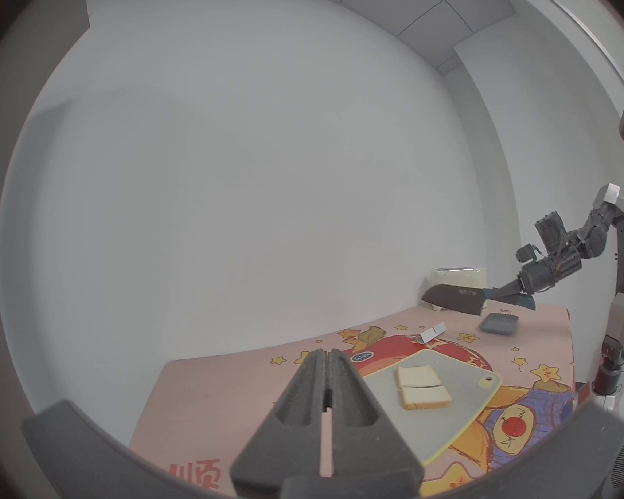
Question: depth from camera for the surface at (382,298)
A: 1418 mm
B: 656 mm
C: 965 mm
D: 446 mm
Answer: B

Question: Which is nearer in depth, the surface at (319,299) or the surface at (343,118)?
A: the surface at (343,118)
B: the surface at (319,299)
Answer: B

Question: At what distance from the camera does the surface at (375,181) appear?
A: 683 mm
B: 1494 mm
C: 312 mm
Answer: A

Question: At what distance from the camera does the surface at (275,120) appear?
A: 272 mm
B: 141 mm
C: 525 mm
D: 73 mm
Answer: C

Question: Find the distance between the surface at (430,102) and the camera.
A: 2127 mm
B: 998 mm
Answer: B

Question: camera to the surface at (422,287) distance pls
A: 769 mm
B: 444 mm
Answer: A

